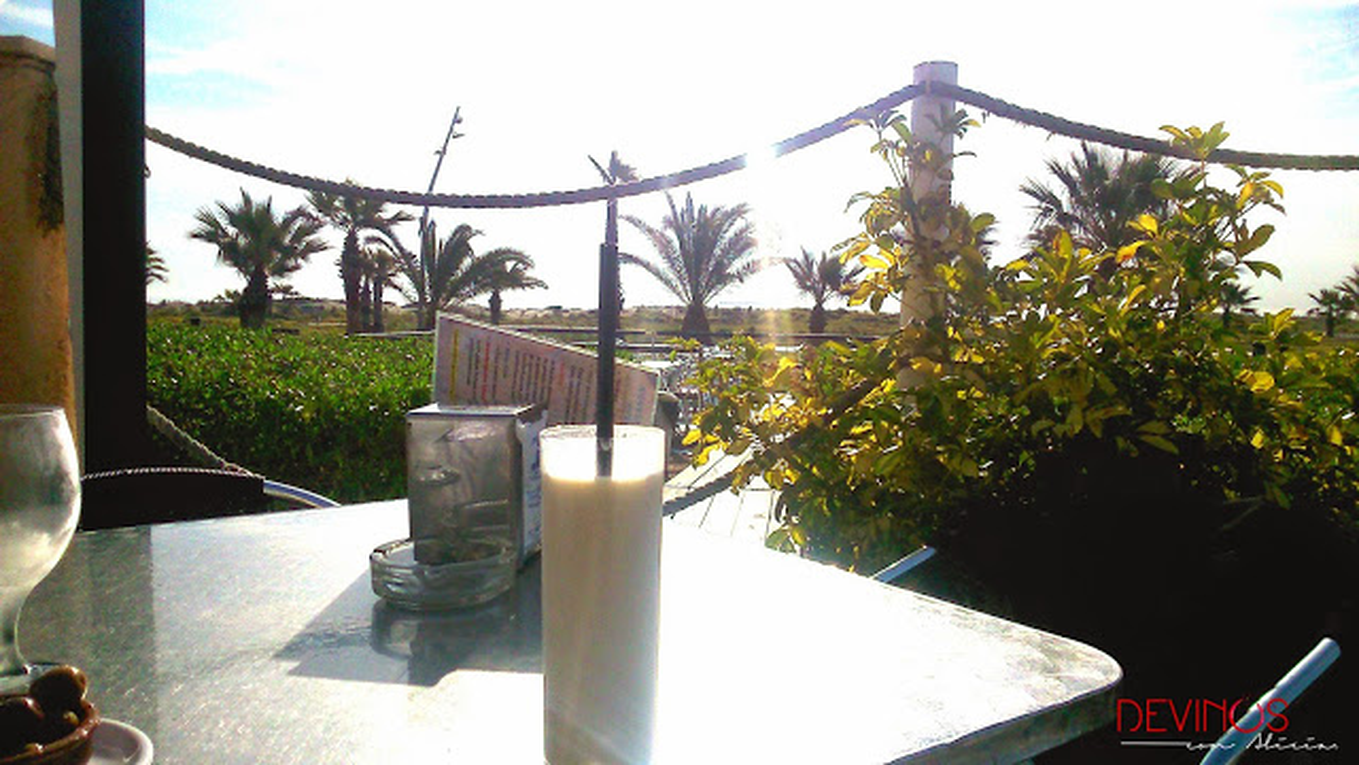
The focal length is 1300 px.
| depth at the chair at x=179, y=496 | 1935 millimeters. |
